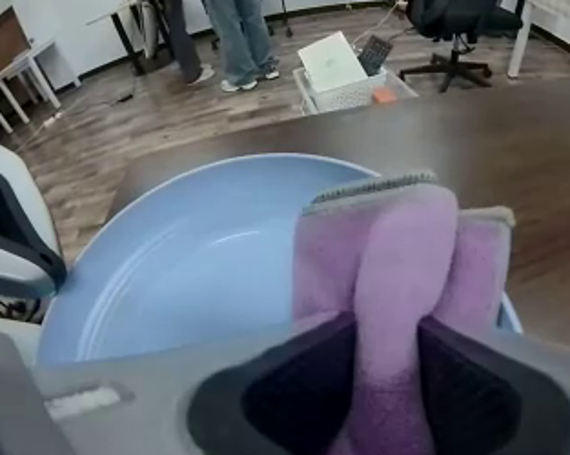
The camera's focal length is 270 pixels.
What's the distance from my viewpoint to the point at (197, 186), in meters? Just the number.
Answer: 0.187
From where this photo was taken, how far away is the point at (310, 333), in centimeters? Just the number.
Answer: 9.5
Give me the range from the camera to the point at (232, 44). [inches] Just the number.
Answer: 66.0
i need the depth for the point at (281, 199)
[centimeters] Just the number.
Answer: 18.6
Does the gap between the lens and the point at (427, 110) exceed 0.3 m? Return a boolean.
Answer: False
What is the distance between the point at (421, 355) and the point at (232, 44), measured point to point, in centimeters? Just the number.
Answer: 207.2
